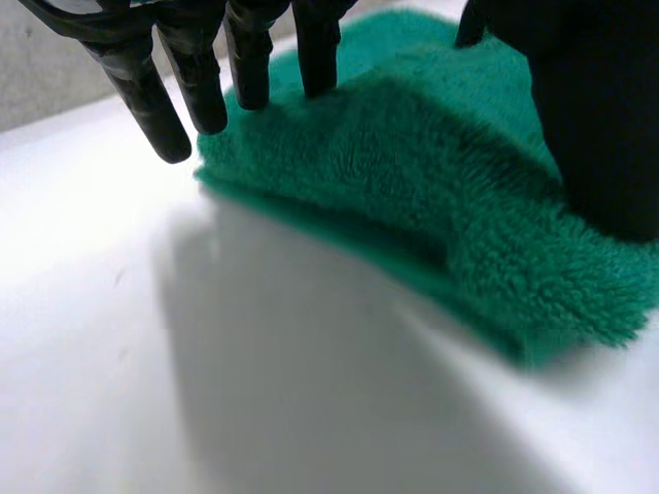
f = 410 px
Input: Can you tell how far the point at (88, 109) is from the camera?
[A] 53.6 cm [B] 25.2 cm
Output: A
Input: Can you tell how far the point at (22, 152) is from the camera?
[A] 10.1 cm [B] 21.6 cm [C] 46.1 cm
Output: C
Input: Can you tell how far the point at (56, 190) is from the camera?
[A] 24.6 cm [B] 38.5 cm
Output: B
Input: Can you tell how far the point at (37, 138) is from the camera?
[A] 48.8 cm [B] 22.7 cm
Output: A
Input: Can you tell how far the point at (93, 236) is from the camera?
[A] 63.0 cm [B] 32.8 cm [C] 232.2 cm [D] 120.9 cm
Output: B
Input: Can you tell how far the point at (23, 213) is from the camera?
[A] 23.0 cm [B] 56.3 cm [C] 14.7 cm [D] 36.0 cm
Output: D
